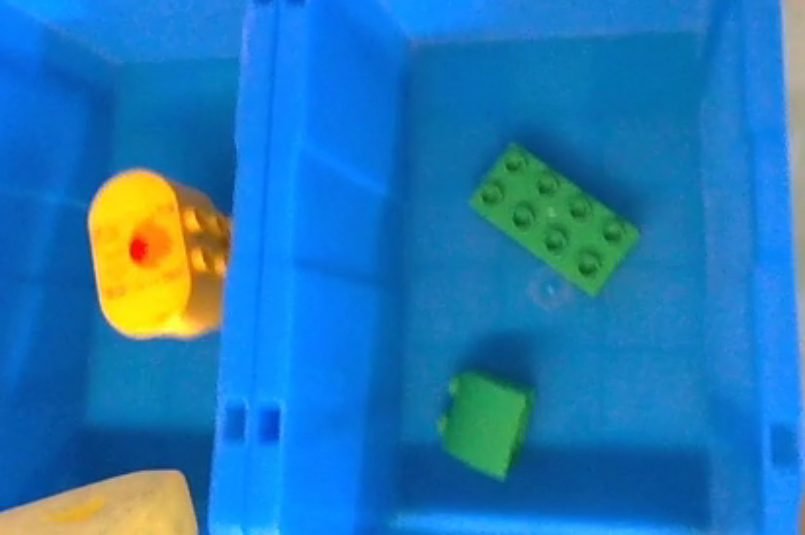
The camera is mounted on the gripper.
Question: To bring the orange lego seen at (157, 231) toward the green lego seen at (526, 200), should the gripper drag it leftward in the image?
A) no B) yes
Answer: A

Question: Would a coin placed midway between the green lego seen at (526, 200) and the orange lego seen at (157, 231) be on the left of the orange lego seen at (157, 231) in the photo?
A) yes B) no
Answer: B

